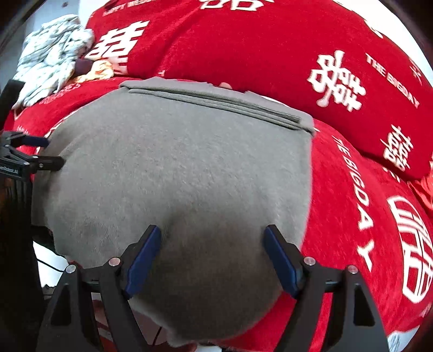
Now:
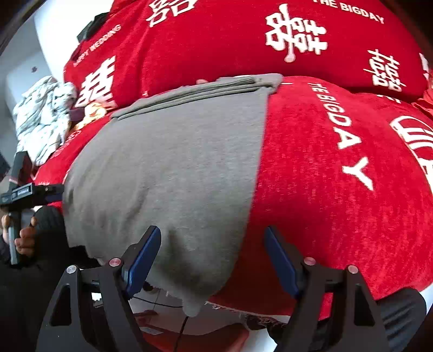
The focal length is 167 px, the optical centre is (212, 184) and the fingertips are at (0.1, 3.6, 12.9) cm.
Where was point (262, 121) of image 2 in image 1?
[308, 178]
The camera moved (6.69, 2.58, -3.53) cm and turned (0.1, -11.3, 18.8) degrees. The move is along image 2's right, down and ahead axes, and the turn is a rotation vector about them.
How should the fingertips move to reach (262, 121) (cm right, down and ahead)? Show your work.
Match in image 1: (308, 178)
Lens distortion: too large to triangulate
Depth ≈ 16.9 cm
Right of the camera ≈ 5.6 cm
Down from the camera ≈ -6.9 cm
From the fingertips = (right, down, depth) − fingertips = (5.6, -6.9, 16.9) − (0.1, 3.6, 12.9) = (5.5, -10.5, 4.0) cm
Between the fingers? no
